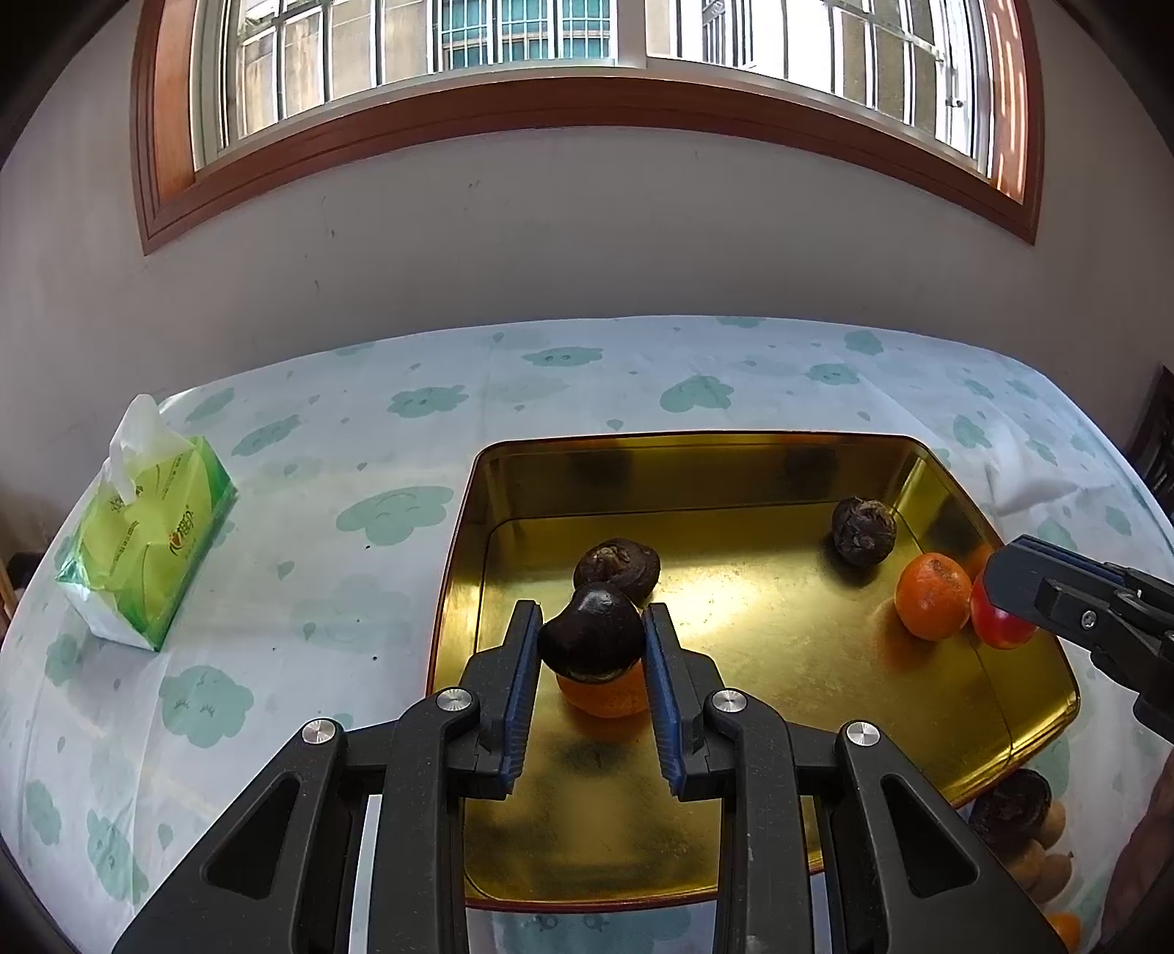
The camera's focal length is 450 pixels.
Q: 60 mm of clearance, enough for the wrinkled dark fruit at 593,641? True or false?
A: True
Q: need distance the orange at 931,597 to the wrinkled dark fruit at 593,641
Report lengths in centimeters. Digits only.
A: 15.6
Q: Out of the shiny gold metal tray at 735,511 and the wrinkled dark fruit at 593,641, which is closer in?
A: wrinkled dark fruit
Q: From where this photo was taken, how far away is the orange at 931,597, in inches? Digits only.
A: 6.0
